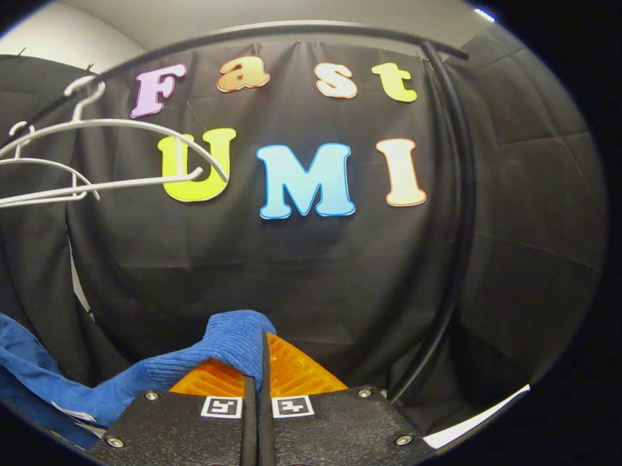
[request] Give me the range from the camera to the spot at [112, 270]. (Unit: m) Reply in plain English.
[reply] The spot at [112, 270] appears at a camera distance of 0.661 metres.
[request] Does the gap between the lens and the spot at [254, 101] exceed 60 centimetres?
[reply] yep
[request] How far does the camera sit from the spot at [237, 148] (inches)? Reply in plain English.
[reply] The distance from the camera to the spot at [237, 148] is 29.6 inches.
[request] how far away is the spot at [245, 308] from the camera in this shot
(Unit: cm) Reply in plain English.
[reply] The spot at [245, 308] lies at roughly 75.2 centimetres from the camera.
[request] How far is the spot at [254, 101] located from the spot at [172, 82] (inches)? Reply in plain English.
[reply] The real-world distance between the spot at [254, 101] and the spot at [172, 82] is approximately 16.8 inches.
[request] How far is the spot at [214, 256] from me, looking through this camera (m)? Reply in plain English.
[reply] The distance between the lens and the spot at [214, 256] is 0.735 metres.
